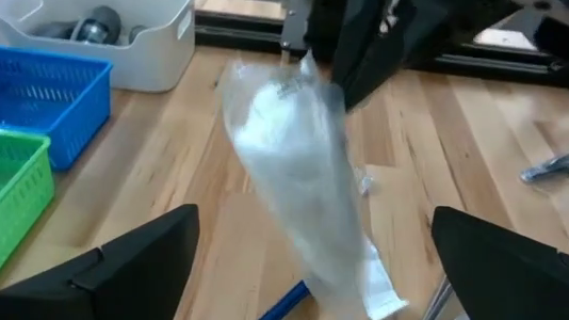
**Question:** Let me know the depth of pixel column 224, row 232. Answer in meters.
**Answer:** 0.281 meters.

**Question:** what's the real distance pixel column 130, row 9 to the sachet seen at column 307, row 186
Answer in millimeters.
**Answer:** 444 millimeters.

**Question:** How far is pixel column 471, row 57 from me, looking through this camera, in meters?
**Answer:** 0.488 meters.

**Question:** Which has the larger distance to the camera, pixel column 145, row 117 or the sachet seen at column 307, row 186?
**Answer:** Pixel column 145, row 117.

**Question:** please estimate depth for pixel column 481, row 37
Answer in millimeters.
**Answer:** 511 millimeters.

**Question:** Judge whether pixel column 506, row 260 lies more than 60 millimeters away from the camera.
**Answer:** Yes.

